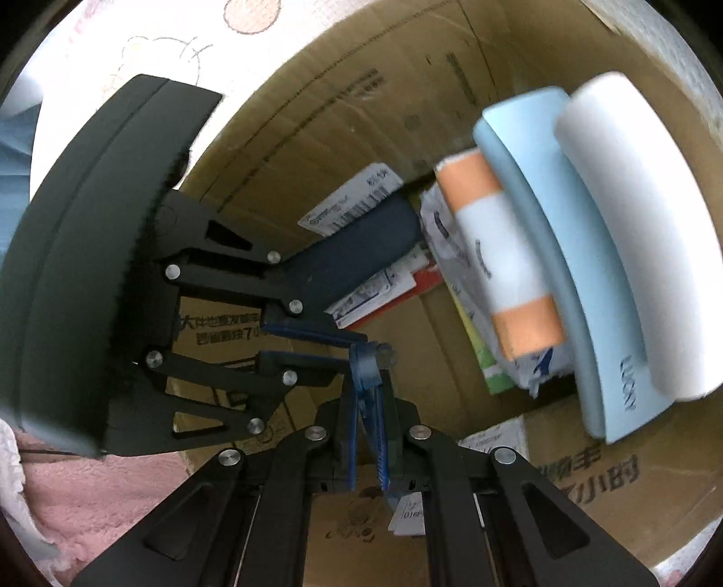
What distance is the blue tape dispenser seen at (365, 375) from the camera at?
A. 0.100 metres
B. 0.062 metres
A.
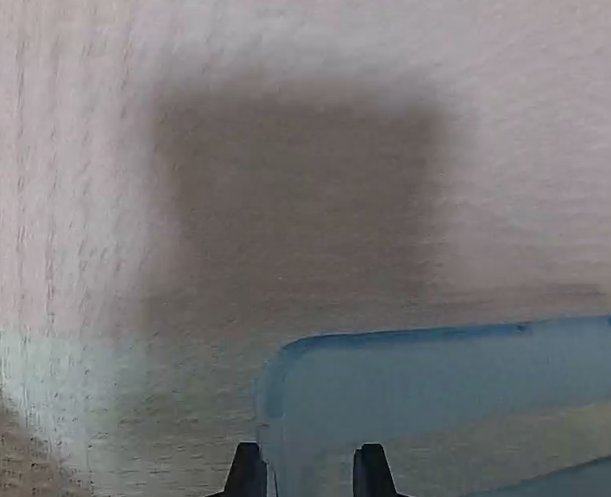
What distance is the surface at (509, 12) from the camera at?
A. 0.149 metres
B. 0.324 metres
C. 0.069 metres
A.
